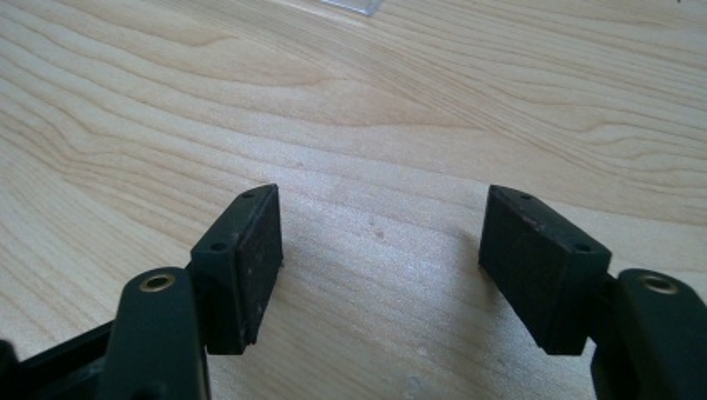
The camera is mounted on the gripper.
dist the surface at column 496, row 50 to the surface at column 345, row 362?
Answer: 0.134m or so.
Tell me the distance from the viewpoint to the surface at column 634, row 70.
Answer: About 0.146m from the camera.
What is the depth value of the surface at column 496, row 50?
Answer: I'd say 0.151m.
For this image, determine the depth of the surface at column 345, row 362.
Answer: It's about 0.093m away.
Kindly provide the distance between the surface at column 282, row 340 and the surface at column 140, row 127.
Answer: 0.093m or so.
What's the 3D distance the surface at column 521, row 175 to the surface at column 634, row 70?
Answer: Estimated: 0.077m.
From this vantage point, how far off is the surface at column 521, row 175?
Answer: The surface at column 521, row 175 sits about 0.121m away.
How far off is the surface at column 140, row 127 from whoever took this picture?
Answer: 0.130m.
